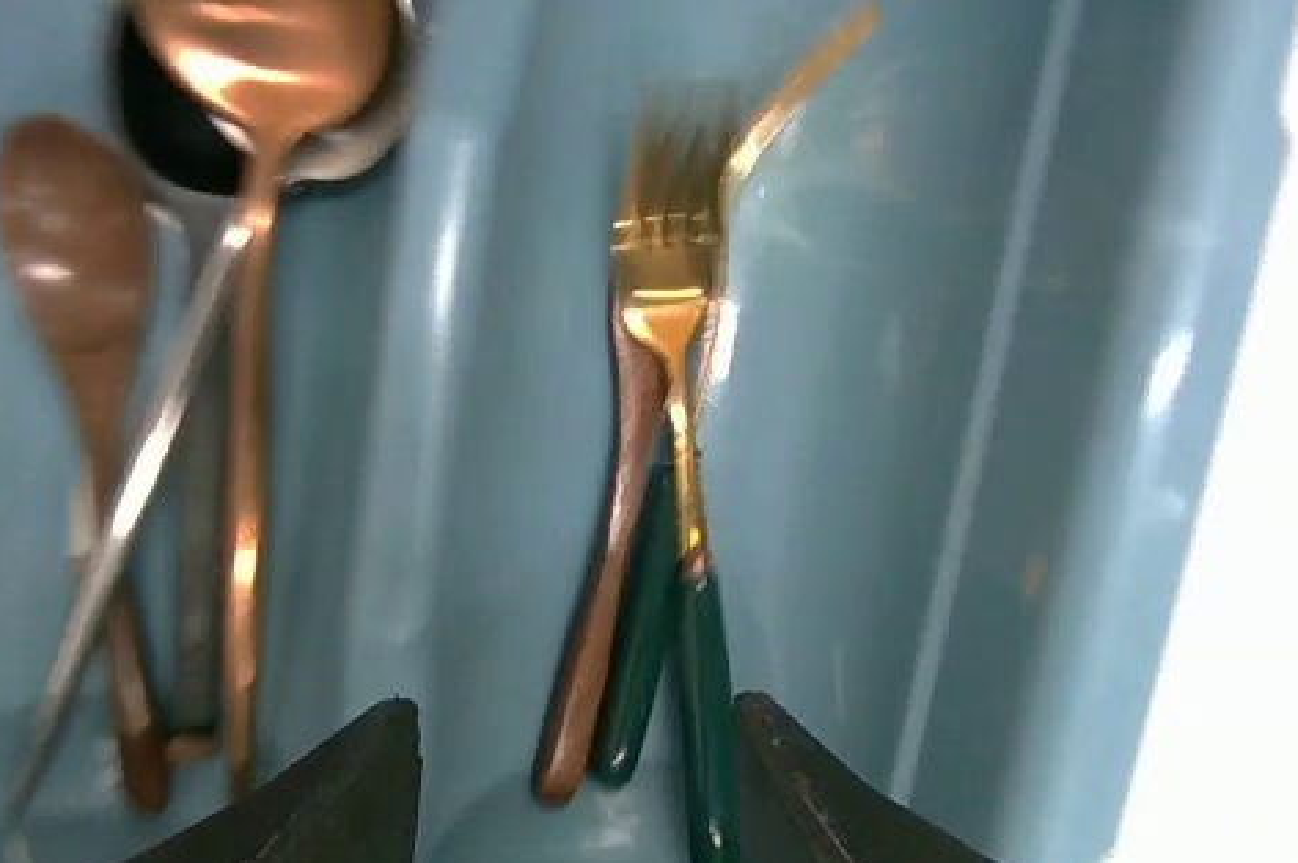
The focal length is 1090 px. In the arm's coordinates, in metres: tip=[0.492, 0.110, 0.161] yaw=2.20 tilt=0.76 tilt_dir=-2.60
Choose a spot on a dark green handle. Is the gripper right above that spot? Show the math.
Dark green handle: pixel (653, 592)
Going straight down, the gripper lands at: (554, 603)
Gap right in the picture ≈ 0.023 m
Gap up in the picture ≈ 0.003 m
Picture right, in the arm's axes = (cos(yaw), sin(yaw)) = (cos(2.20), sin(2.20)) = (-0.589, 0.808)
Picture up, in the arm's axes = (-sin(yaw), cos(yaw)) = (-0.808, -0.589)
Move = gap right · picture right + gap up · picture up = 0.023 · (-0.589, 0.808) + 0.003 · (-0.808, -0.589) = (-0.016, 0.017) m
New position = tip + move = (0.492, 0.110) + (-0.016, 0.017) = (0.476, 0.127) m
Length of the move = √((-0.016)² + 0.017²) = 0.023 m
Lined up (within 0.02 m)? 0.023 ≥ 0.02, so no
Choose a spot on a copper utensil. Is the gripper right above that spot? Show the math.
Copper utensil: pixel (67, 199)
Going straight down, the gripper lands at: (554, 603)
Gap right in the picture ≈ -0.098 m
Gap up in the picture ≈ 0.089 m
Picture right, in the arm's axes = (cos(yaw), sin(yaw)) = (cos(2.20), sin(2.20)) = (-0.589, 0.808)
Picture up, in the arm's axes = (-sin(yaw), cos(yaw)) = (-0.808, -0.589)
Move = gap right · picture right + gap up · picture up = -0.098 · (-0.589, 0.808) + 0.089 · (-0.808, -0.589) = (-0.014, -0.132) m
New position = tip + move = (0.492, 0.110) + (-0.014, -0.132) = (0.478, -0.022) m
Length of the move = √((-0.014)² + (-0.132)²) = 0.133 m
Lined up (within 0.02 m)? 0.133 ≥ 0.02, so no
